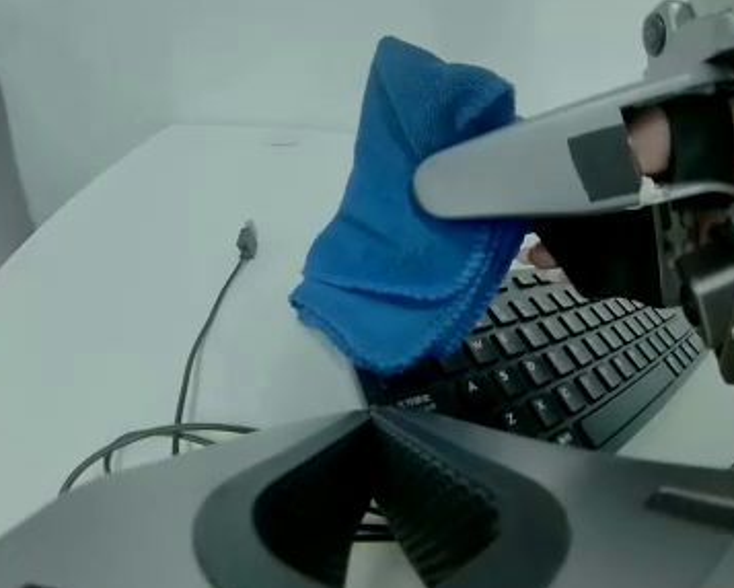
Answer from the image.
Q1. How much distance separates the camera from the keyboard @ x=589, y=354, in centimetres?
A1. Around 15.6 centimetres.

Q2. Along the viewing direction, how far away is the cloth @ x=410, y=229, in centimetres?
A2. Around 12.1 centimetres.

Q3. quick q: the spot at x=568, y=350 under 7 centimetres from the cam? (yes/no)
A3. No.

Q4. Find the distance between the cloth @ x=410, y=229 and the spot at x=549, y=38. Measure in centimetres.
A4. Around 63.2 centimetres.

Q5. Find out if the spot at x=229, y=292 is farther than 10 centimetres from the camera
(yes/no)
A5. Yes.

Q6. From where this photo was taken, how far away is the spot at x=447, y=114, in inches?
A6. Around 3.6 inches.

